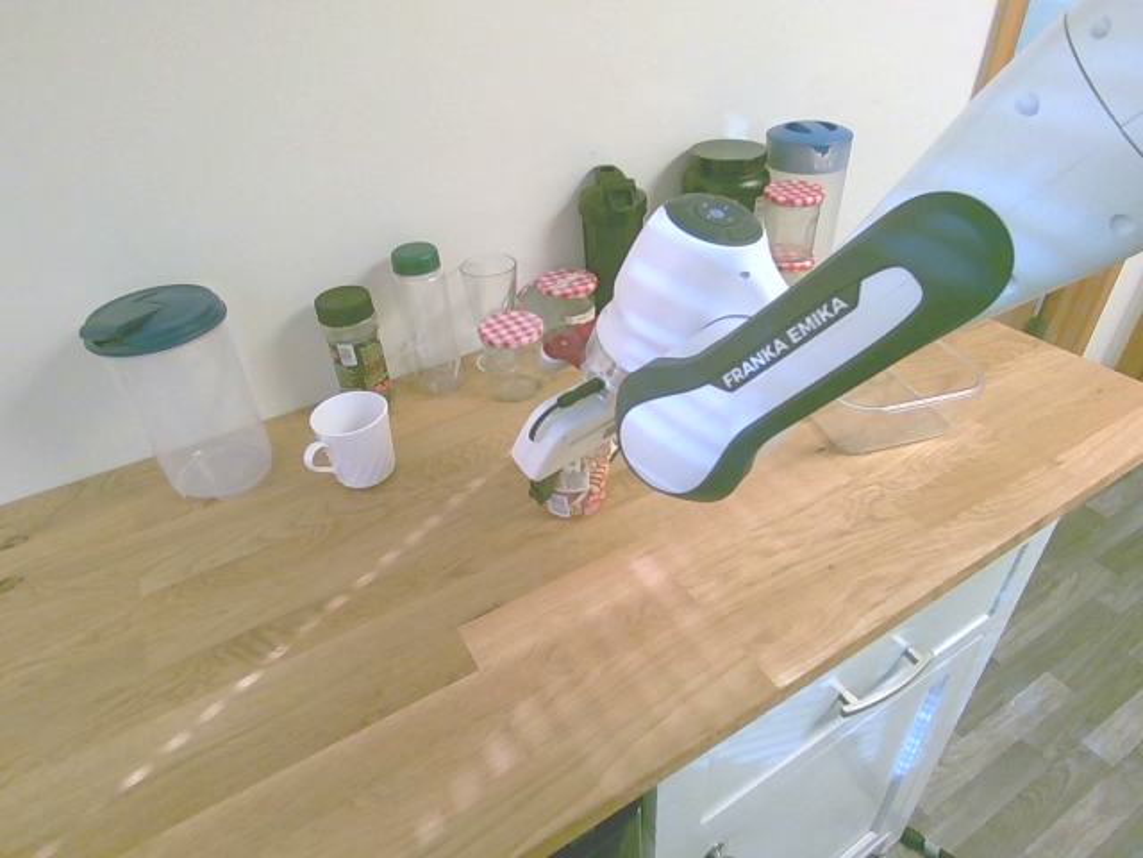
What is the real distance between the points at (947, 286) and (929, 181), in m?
0.05
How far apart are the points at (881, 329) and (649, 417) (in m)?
0.15
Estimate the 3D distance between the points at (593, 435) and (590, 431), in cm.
1.0
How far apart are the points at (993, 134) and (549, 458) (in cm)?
37.6
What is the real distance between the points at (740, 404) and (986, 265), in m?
0.14
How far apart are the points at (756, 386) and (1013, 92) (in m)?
0.17
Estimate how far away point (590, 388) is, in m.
0.57
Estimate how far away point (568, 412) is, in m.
0.57
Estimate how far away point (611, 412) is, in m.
0.60
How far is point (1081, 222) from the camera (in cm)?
30.1
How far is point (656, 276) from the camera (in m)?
0.49
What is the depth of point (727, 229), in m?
0.47
